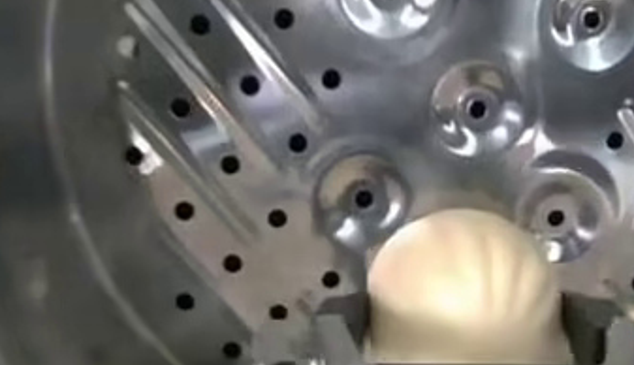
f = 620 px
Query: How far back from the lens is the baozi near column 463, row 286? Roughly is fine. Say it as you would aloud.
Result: eight inches
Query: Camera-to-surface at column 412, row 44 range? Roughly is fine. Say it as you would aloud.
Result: eight inches
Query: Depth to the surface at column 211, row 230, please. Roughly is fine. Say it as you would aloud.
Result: nine inches
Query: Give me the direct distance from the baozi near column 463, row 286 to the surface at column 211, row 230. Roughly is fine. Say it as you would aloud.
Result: three inches
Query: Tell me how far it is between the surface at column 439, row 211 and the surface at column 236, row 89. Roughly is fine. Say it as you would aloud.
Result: three inches
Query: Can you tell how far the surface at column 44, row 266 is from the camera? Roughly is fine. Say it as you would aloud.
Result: eight inches
